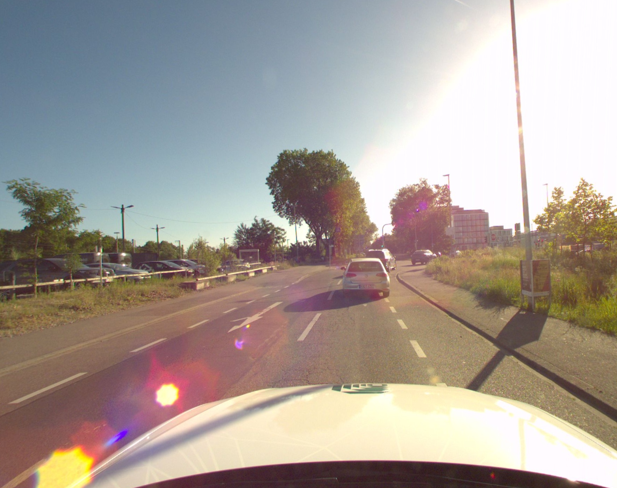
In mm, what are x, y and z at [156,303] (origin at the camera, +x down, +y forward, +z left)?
(2267, 13885, 5691)

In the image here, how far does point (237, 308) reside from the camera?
11.3m

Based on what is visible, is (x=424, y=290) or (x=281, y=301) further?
(x=424, y=290)

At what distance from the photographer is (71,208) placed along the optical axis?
45.0ft

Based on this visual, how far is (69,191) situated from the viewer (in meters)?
14.1

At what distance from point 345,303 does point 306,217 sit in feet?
201

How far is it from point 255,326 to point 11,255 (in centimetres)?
3229

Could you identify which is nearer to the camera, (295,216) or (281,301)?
(281,301)

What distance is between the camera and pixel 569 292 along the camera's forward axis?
27.5ft

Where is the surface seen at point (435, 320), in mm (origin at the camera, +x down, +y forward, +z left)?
(1769, 7553, -2992)

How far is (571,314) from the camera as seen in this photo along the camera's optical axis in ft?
20.3

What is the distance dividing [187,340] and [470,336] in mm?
5541

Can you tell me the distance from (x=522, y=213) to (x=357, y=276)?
18.5 feet

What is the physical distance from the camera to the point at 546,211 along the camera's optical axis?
28.5m

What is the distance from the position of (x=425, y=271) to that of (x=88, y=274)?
18.7 m

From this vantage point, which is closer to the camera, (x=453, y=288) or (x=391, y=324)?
(x=391, y=324)

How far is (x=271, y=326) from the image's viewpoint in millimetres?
7724

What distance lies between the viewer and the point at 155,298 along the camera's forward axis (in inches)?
591

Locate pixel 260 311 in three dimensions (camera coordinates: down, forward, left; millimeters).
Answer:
(1971, 10194, 1331)

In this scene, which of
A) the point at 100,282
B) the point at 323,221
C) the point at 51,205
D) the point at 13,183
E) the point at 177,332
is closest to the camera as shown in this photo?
the point at 177,332

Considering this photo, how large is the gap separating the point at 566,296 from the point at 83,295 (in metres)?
15.4

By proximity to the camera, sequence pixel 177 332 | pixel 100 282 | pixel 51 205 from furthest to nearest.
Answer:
pixel 100 282 > pixel 51 205 > pixel 177 332

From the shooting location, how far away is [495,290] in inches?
366
